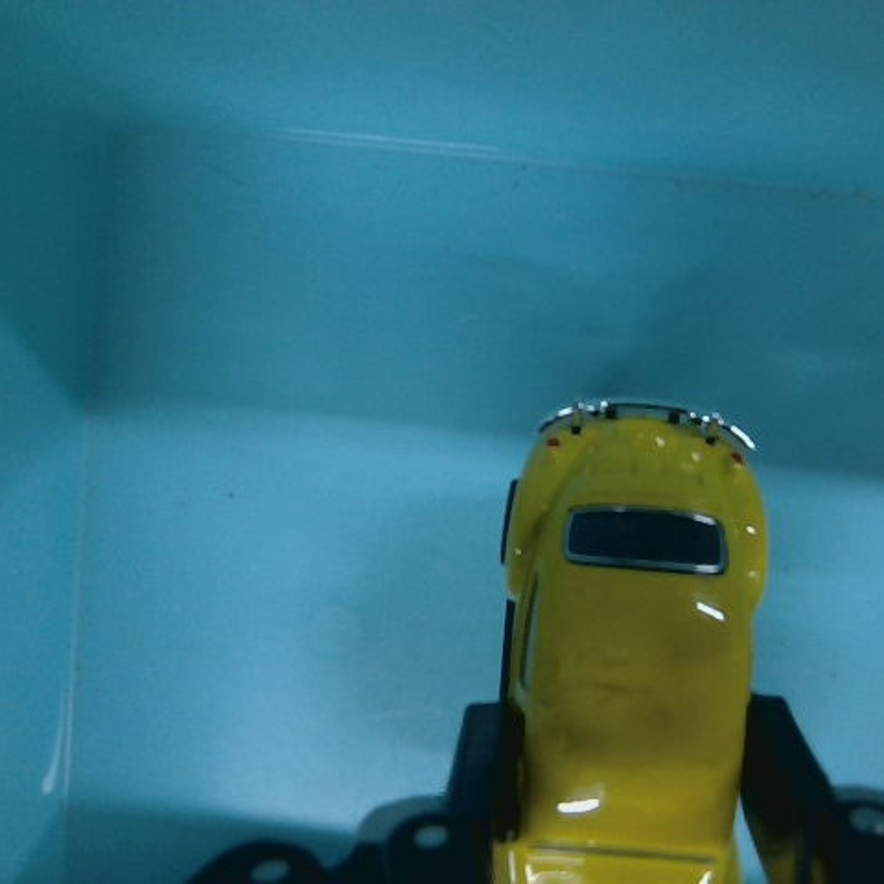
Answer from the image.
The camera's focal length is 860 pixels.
the yellow beetle car at <636, 535> distance (gripper tips) - 1.8 inches.
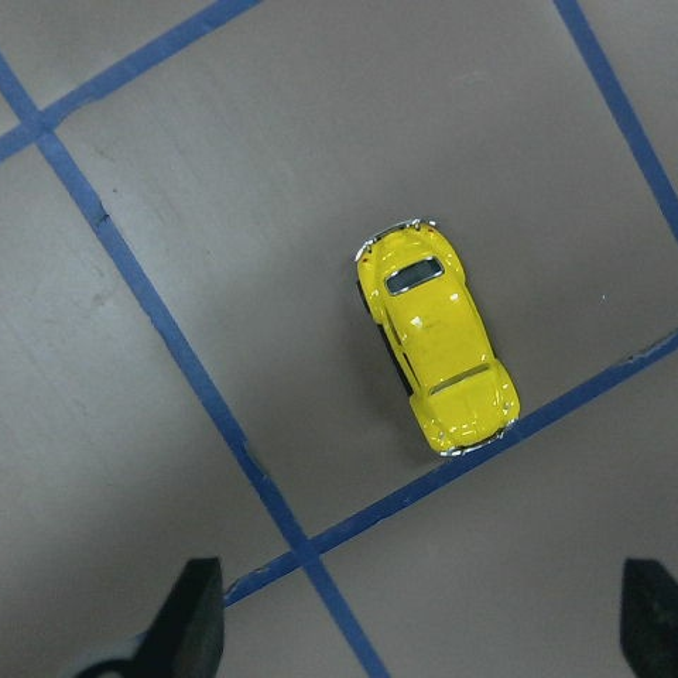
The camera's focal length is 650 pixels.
the yellow beetle car at <464, 399> distance (gripper tips) - 5.6 inches.
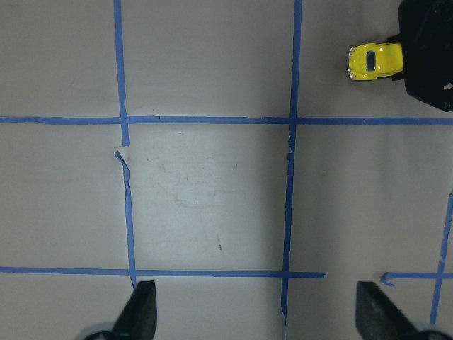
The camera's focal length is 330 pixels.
the yellow beetle car at <371, 61> distance (gripper tips) - 14.4 inches.
